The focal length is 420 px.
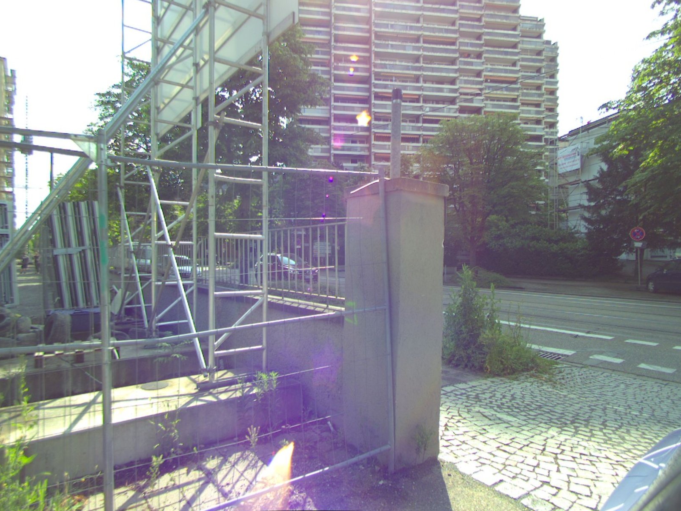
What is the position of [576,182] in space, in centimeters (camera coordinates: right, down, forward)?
(1974, -591, 3678)

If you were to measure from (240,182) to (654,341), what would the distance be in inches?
468

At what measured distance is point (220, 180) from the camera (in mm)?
14885

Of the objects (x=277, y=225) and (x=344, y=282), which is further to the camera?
(x=277, y=225)

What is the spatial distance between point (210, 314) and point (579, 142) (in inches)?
1489

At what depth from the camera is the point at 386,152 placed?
314 centimetres

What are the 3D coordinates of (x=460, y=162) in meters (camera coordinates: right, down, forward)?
(7.28, -5.44, 26.31)

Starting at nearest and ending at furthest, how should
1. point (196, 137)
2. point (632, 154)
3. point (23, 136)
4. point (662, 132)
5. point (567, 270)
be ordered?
point (23, 136), point (196, 137), point (662, 132), point (632, 154), point (567, 270)

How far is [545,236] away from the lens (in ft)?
99.9

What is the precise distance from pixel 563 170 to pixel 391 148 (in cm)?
4061

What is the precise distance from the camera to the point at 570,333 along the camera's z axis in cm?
918

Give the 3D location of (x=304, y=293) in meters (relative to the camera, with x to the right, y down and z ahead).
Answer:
(-0.34, 0.34, 3.89)

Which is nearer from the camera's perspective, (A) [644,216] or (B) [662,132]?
(B) [662,132]

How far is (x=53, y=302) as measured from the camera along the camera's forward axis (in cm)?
776

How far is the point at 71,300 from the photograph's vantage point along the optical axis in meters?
7.94

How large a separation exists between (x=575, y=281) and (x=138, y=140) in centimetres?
2514

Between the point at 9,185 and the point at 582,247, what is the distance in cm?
7000

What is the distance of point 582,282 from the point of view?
2366 cm

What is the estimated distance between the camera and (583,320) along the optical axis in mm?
10443

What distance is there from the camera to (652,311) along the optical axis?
12070mm

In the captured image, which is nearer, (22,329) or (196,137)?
(196,137)

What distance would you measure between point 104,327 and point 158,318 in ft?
4.04

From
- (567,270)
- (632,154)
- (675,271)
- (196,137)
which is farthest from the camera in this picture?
(567,270)
